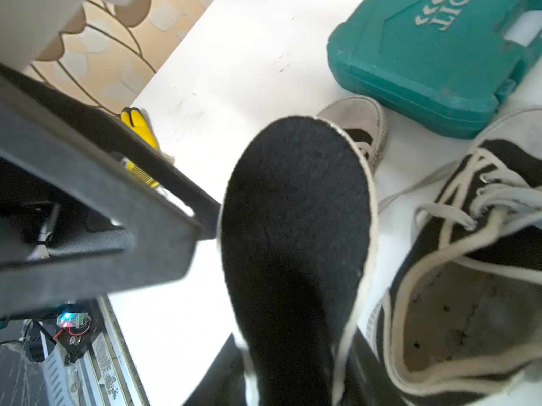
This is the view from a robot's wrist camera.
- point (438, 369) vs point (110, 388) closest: point (438, 369)
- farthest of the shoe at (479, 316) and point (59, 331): point (59, 331)
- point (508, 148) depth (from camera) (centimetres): 17.0
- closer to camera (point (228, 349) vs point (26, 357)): point (228, 349)
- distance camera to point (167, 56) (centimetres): 60.4
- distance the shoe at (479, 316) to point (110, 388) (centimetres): 42.1
